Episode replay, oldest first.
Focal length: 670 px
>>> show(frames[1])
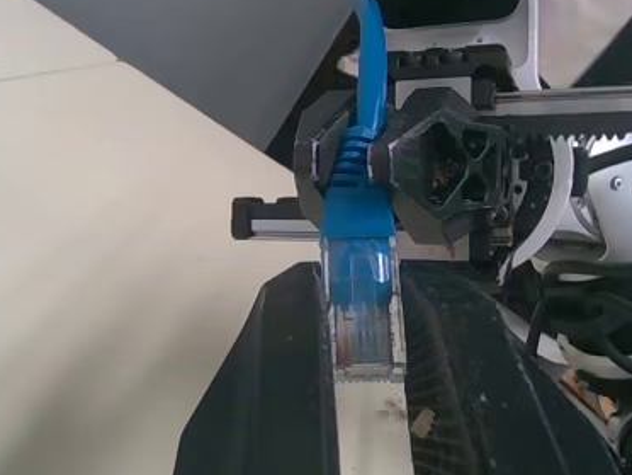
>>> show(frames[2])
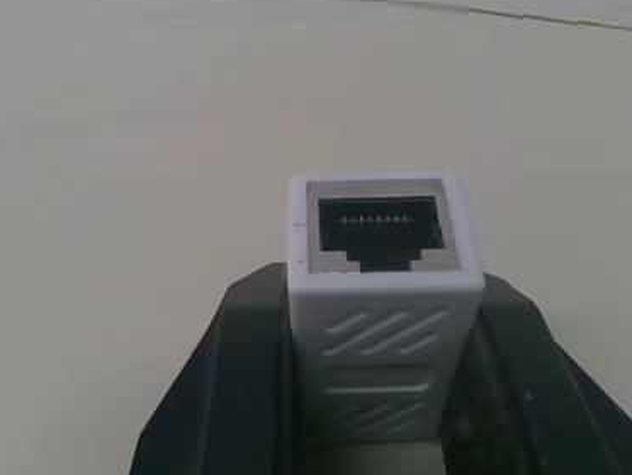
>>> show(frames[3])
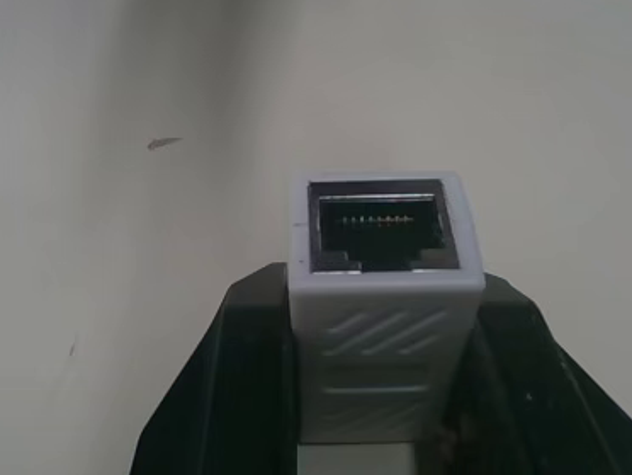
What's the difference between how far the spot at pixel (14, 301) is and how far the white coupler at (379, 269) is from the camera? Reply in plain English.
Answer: 3.7 cm.
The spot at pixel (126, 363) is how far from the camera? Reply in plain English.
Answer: Looks like 10.2 cm.
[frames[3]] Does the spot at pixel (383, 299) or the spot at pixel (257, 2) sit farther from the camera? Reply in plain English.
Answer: I think the spot at pixel (257, 2).
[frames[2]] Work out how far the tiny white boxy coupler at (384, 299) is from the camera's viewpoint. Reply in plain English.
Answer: I'd estimate 7.1 cm.
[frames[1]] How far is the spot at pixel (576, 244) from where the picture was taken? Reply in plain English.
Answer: Maybe 29.5 cm.
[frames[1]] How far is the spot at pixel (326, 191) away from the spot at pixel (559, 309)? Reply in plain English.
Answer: Approximately 22.4 cm.
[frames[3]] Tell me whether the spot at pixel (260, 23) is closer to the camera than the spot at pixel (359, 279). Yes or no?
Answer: no
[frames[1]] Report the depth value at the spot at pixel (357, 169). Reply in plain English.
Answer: Approximately 11.5 cm.
